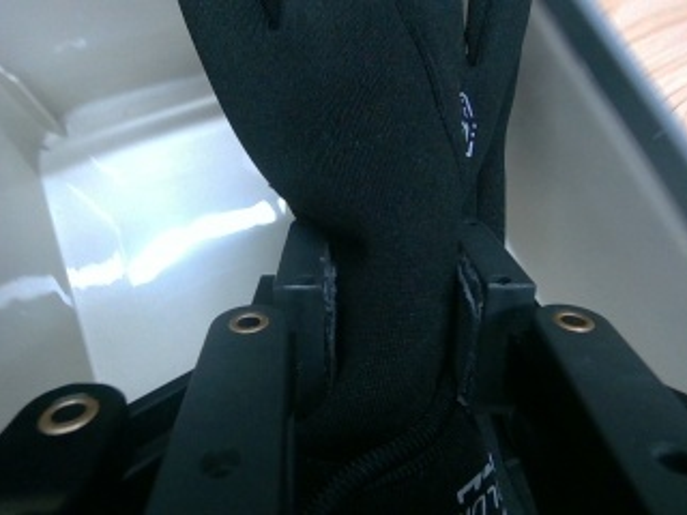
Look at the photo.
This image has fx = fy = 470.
how far is it the surface at 136,189 to the surface at 174,110
A rough figure will do.
Answer: Estimated: 4 centimetres.
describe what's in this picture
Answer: A black gripper is holding a black glove over a shiny, pale bin, with a bit of wood-grain surface visible in the top right corner.
what is distance of the surface at 174,110 to the camera
A rough figure will do.
Answer: The surface at 174,110 sits about 21 centimetres away.
Which one's further back, the surface at 136,189 or the surface at 460,432?
Answer: The surface at 136,189, it's more distant.
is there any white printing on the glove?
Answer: Yes, there are white markings printed on it.
The surface at 436,258 is how far from the fabric at 368,162? A rough figure will do.
Answer: It's about 2 centimetres.
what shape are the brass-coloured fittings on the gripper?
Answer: They're round rings with a hole in the middle.
